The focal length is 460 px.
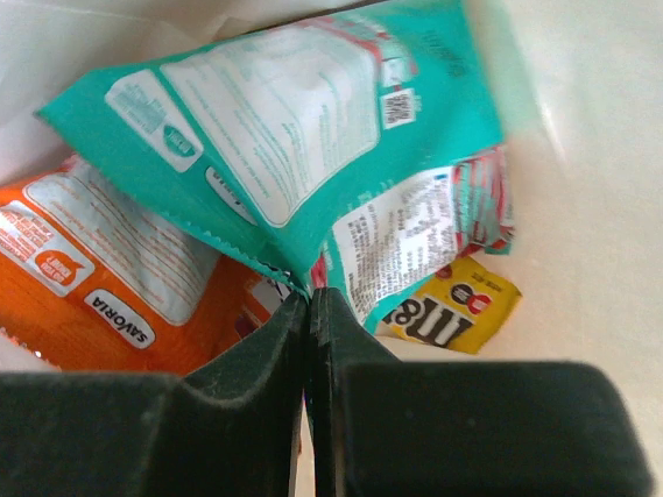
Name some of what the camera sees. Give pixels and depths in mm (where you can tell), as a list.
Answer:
- orange packet [92, 275]: 139 mm
- teal packet [279, 112]: 150 mm
- small yellow packet [459, 304]: 244 mm
- paper bag [616, 193]

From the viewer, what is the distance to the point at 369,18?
0.570 ft

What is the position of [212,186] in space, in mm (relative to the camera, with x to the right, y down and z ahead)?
(-37, -19, 143)

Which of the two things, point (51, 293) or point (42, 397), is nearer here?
point (42, 397)

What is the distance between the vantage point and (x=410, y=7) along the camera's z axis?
0.598 feet

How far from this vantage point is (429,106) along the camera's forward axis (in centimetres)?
18.1

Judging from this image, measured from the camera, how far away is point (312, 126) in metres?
0.154

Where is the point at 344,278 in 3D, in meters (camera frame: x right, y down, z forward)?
(0.005, 0.011, 0.164)

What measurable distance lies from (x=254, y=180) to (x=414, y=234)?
0.074 meters

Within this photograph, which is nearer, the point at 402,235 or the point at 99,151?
the point at 99,151

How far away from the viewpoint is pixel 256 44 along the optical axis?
157 millimetres

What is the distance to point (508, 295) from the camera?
242 mm

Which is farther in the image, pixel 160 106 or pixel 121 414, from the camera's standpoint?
pixel 160 106

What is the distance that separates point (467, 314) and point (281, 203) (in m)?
0.141

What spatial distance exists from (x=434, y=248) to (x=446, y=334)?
7.7 cm

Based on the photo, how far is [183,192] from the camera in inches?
5.55

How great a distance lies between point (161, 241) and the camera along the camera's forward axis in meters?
0.151
